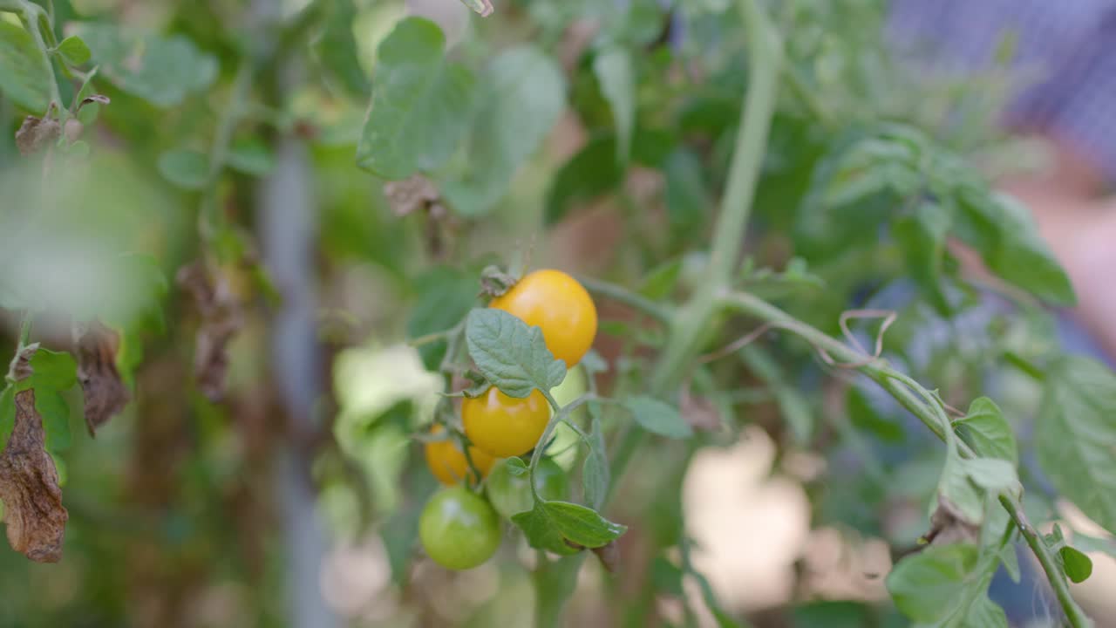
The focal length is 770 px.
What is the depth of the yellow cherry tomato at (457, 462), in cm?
31.3
